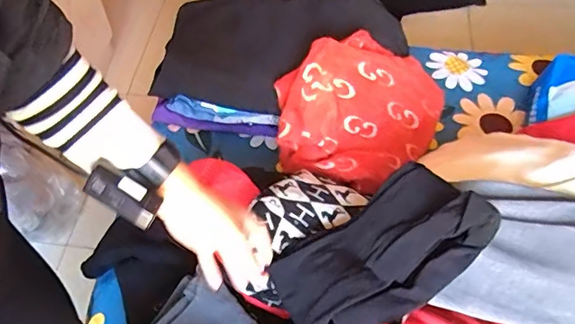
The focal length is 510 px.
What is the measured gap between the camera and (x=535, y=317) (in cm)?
60.4

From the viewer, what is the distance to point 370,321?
25.45 inches

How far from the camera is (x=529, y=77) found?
1.146 meters

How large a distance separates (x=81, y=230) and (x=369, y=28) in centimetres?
100.4

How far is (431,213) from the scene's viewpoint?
65.9 centimetres

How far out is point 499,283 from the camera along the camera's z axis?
0.633 meters

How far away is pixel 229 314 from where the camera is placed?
677 millimetres

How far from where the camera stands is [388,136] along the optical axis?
0.961 metres

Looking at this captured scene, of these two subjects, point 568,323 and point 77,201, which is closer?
point 568,323

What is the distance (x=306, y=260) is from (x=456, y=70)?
66.1cm

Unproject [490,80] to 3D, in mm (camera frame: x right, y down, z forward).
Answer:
(436, -176, 1152)

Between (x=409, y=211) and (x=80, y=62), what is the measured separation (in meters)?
0.446

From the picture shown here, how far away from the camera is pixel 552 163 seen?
0.771 m

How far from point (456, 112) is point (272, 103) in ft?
1.311

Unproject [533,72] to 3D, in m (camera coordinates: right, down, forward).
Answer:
(0.528, -0.193, 1.157)

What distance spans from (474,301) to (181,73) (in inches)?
25.58

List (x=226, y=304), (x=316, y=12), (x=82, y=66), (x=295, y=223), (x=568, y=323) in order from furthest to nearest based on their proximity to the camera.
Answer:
(x=316, y=12), (x=295, y=223), (x=226, y=304), (x=568, y=323), (x=82, y=66)

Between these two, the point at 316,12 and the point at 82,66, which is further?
the point at 316,12

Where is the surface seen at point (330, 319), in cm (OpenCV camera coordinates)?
(5.4, 20.1, 65.8)

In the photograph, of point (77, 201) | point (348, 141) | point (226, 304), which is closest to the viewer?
point (226, 304)

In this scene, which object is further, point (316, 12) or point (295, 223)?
point (316, 12)

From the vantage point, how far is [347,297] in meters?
0.666

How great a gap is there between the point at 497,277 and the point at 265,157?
0.511 meters
